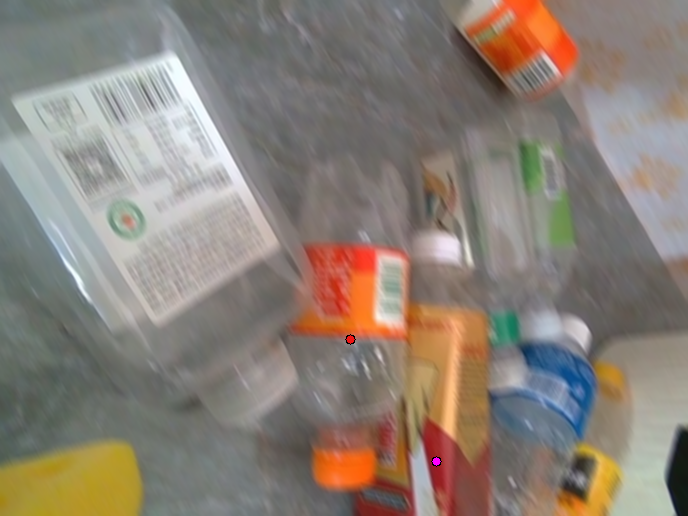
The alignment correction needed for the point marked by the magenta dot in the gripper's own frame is 0.7 in to the right and 5.1 in down.
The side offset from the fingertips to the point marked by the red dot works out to 0.9 in to the left.
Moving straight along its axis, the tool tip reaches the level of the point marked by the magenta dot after 4.8 in.
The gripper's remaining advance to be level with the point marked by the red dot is 5.3 in.
